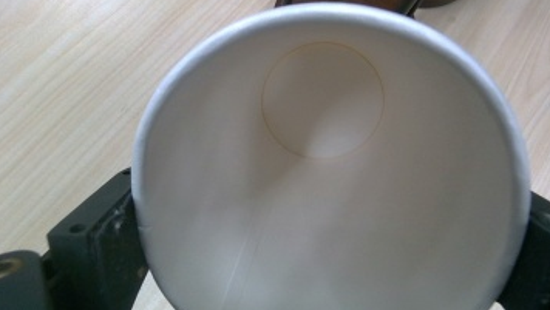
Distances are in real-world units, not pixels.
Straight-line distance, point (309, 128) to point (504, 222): 88 millimetres.
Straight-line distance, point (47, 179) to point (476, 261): 244 millimetres.
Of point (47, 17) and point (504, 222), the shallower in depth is point (504, 222).
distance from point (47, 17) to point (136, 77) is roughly 87 millimetres
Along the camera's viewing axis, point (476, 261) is 73 millimetres out.
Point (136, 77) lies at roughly 241 millimetres from the camera.
